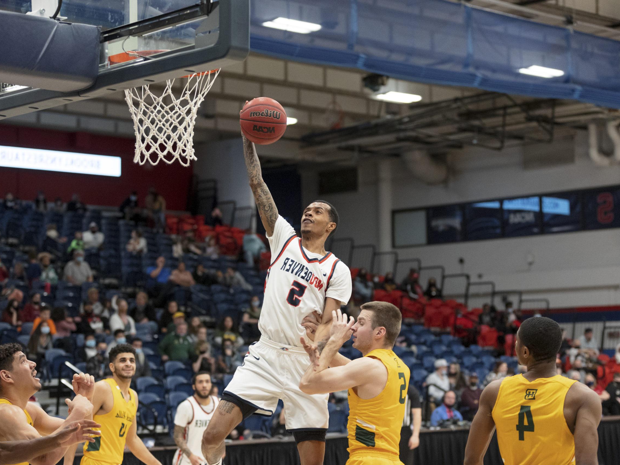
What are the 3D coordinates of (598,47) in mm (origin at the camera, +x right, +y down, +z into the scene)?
(4369, -2805, 12226)

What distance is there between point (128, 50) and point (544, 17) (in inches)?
427

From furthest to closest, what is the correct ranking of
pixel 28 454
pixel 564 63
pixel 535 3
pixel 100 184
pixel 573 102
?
pixel 100 184 > pixel 573 102 > pixel 535 3 > pixel 564 63 > pixel 28 454

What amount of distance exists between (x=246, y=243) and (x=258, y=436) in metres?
10.4

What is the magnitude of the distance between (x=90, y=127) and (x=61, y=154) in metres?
1.41

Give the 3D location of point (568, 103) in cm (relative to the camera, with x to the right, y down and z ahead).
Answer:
(632, -314, 1969)

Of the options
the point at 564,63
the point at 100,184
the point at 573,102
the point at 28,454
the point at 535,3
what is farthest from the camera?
the point at 100,184

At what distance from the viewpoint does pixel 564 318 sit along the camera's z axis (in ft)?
72.4

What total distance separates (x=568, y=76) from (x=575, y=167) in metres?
11.0

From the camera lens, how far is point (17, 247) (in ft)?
59.3

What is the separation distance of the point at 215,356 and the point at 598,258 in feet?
40.7

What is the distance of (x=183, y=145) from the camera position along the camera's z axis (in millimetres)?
6443

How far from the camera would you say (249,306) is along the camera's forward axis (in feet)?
56.9

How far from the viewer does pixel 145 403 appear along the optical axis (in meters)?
11.1

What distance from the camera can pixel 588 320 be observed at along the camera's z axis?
21703mm

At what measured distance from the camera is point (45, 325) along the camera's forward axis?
12475 millimetres

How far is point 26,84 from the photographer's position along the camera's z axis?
16.0 ft

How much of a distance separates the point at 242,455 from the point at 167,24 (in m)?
4.98

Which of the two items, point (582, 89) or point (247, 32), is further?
point (582, 89)

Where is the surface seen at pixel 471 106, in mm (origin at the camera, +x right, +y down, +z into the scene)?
(4264, -3334, 21307)

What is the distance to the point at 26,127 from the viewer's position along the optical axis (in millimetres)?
21771

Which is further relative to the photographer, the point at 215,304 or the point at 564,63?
the point at 215,304

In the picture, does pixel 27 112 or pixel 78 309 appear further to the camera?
pixel 78 309
